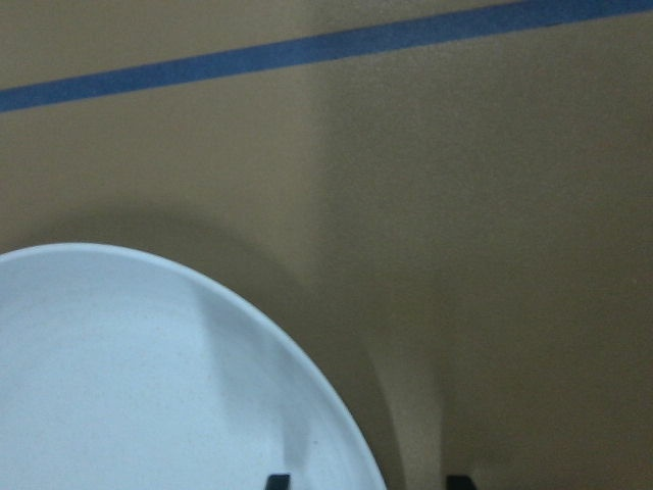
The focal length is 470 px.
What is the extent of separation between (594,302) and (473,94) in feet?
0.268

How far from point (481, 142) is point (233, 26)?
0.342 ft

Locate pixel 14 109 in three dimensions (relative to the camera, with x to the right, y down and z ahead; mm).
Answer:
(-135, -58, 203)

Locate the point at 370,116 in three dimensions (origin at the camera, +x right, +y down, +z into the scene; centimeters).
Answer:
(1.6, -4.6, 17.2)

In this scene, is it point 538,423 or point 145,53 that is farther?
point 145,53

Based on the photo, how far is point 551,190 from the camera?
0.160m

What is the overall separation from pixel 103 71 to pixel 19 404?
0.139 meters

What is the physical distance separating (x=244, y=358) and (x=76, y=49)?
0.147m

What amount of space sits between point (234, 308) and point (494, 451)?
0.103 m

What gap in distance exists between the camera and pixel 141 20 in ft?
0.625

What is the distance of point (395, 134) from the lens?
0.170 meters

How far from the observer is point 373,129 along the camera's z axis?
17.2 centimetres

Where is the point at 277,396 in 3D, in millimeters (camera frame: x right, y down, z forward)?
(-18, 53, 164)

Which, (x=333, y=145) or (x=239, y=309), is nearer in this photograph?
(x=239, y=309)

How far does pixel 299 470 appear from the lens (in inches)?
6.43

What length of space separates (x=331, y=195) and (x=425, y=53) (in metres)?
0.061

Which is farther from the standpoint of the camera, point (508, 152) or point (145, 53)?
point (145, 53)

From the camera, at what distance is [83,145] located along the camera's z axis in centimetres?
19.7

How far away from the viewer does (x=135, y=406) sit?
181 millimetres

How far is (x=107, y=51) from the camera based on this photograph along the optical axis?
194mm

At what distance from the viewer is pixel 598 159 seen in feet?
0.514
